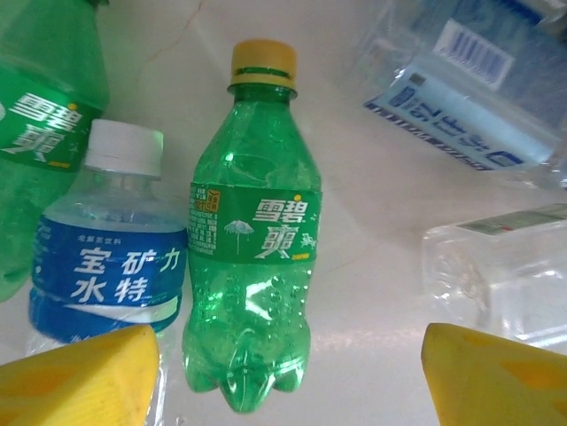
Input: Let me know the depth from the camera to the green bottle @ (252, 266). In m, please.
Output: Roughly 0.140 m.
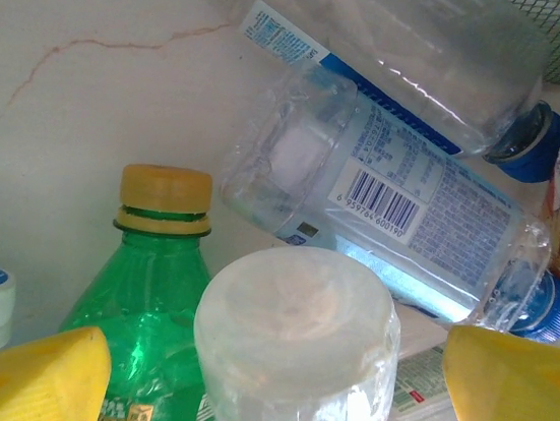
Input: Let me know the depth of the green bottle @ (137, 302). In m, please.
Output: Roughly 0.120 m.
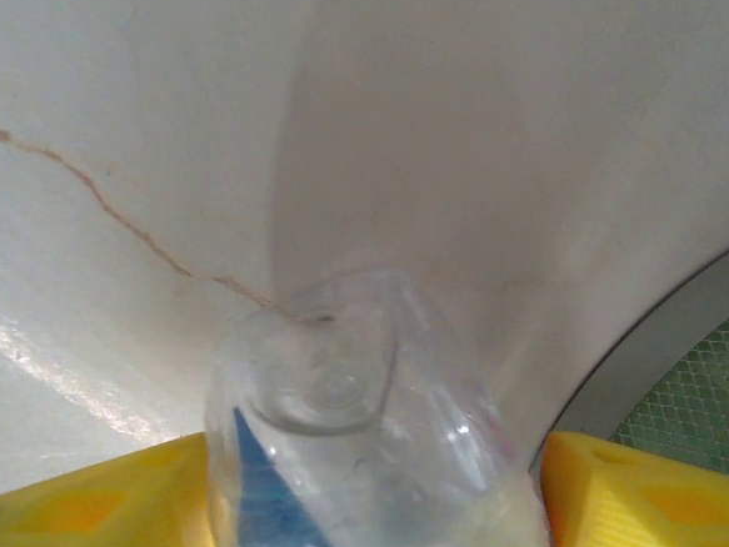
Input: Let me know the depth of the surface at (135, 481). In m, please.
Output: Roughly 0.072 m.
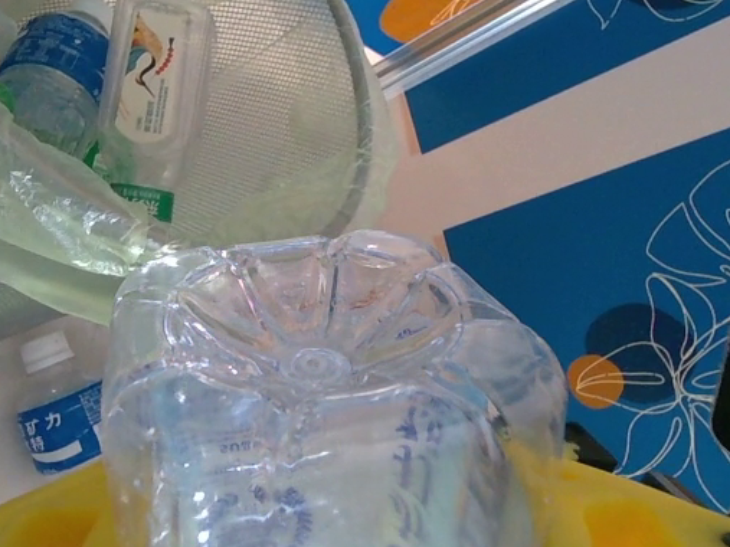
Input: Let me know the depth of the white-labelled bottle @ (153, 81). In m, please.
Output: Roughly 0.316 m.
